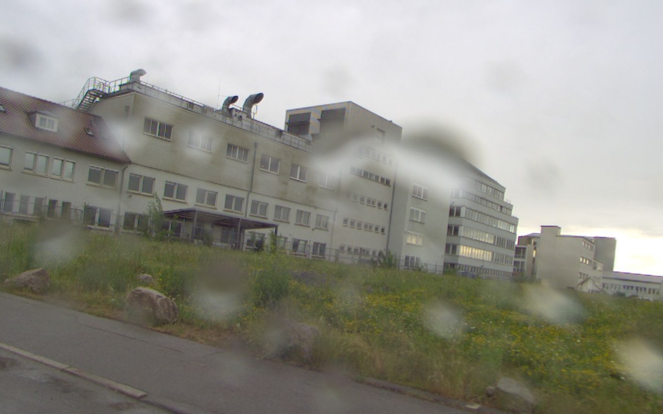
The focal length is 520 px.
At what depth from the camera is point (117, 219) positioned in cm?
4170

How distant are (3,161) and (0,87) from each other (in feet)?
26.1

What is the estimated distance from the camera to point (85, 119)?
4416cm

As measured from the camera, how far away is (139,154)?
43.2 meters

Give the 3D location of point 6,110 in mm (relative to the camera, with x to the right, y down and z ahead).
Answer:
(-24198, -6950, 37449)

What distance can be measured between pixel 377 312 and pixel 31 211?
35229 millimetres

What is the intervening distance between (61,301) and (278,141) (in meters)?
51.2

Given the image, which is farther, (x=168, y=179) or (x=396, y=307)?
(x=168, y=179)

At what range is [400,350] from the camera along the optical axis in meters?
7.01

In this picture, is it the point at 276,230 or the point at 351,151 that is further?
the point at 351,151

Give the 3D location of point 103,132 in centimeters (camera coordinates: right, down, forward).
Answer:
(-1968, -619, 4383)

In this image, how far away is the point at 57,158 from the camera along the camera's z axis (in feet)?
124

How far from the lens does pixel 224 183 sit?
1981 inches

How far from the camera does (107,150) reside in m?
41.5

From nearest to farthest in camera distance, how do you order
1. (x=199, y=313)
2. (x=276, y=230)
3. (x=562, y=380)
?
(x=562, y=380), (x=199, y=313), (x=276, y=230)

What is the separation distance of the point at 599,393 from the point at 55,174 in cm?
4025

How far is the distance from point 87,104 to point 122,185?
10.3m

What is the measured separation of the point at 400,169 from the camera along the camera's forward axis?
74.4 metres

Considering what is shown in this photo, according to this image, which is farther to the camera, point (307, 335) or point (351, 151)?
point (351, 151)

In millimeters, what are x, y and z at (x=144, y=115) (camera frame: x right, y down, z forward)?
(-15889, -7452, 43534)

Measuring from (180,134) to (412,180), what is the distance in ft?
121

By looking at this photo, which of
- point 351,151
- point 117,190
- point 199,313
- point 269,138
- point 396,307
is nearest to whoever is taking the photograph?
point 199,313

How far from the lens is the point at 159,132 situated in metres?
45.0
